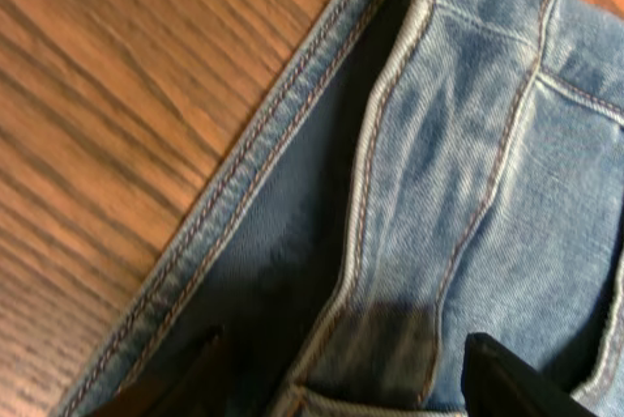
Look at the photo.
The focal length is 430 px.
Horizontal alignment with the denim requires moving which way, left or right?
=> Right!
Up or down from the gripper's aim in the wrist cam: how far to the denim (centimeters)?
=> I'd say 2.9 cm up.
